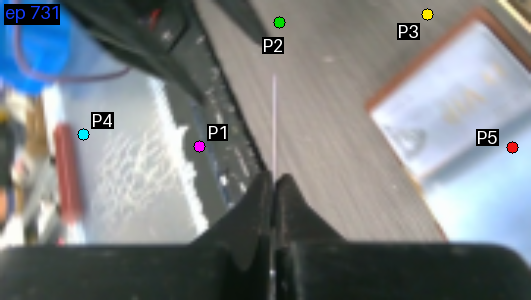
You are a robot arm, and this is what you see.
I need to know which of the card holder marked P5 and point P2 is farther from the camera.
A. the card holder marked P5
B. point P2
B
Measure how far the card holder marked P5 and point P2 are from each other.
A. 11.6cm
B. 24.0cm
B
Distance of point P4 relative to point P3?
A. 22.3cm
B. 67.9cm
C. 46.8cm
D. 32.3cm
B
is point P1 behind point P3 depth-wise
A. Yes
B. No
A
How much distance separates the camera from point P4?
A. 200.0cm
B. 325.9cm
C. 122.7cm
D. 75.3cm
D
